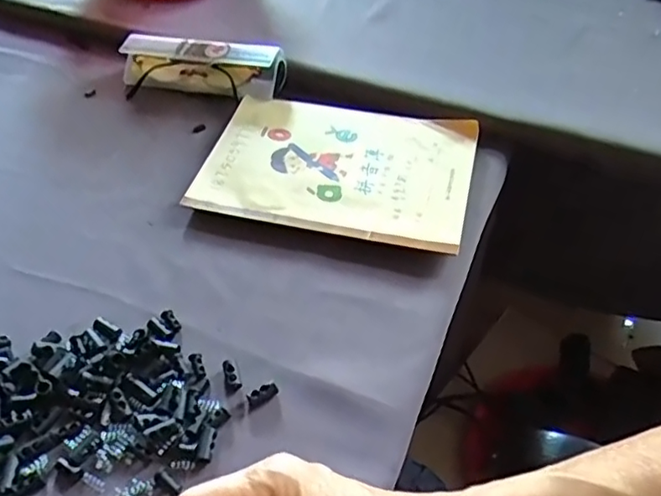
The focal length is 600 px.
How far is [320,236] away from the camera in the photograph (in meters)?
0.437

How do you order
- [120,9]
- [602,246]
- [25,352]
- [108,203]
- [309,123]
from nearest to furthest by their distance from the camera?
[25,352], [108,203], [309,123], [602,246], [120,9]

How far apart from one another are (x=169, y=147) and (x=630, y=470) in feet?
1.359

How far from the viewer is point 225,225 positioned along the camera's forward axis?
450mm

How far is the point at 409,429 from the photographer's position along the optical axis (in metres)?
0.346

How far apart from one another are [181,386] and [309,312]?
3.86 inches

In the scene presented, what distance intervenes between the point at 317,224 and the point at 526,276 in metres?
0.320

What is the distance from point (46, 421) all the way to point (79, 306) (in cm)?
8.6

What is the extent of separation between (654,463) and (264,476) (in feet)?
0.612

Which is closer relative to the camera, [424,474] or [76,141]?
[424,474]

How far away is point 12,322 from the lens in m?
0.392

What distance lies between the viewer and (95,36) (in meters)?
0.632

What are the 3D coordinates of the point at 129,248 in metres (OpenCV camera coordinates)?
(-0.148, 0.000, 0.440)

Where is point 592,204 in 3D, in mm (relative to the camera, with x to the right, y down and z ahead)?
(236, -40, 538)

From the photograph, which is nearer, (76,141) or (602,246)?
(76,141)

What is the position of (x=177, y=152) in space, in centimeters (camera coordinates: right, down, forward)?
(-13.0, -8.1, 50.9)

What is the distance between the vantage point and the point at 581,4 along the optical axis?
669 mm

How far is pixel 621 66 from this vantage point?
2.167 ft

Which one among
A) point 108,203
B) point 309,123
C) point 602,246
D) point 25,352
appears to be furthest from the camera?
point 602,246

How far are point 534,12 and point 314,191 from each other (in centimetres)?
36.6

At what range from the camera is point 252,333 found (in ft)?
1.284

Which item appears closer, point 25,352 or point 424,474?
point 25,352

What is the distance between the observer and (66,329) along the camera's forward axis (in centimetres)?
38.9
